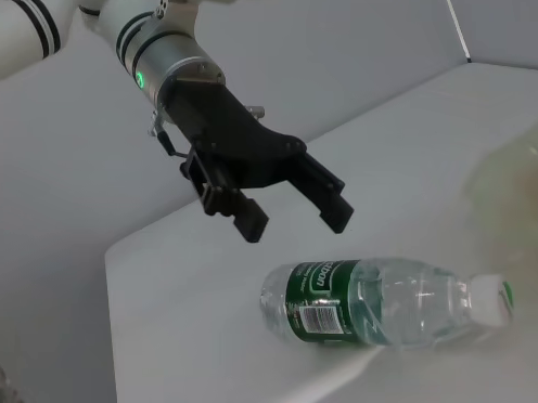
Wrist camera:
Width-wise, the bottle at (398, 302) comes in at 58 millimeters.
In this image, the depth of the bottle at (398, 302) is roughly 439 millimeters.
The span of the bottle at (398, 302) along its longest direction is 180 millimeters.
